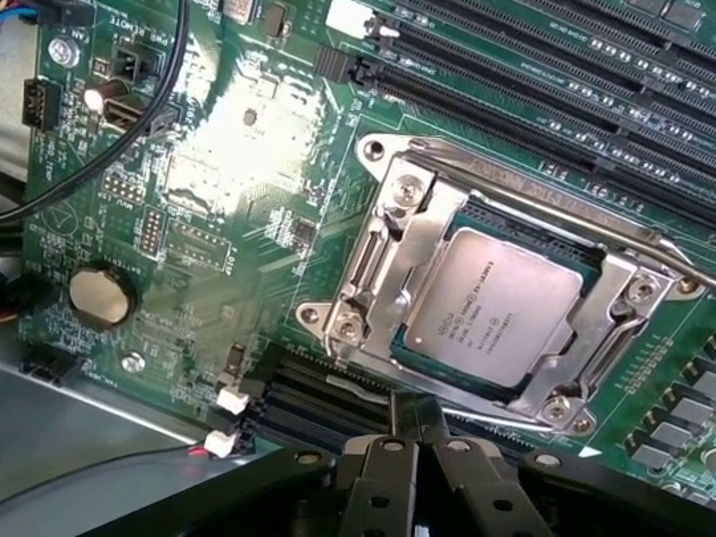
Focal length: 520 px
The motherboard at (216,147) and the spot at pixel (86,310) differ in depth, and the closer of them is the motherboard at (216,147).
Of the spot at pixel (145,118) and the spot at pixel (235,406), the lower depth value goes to the spot at pixel (145,118).
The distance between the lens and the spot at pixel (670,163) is 12.6 cm.
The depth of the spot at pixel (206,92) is 14.1 cm.
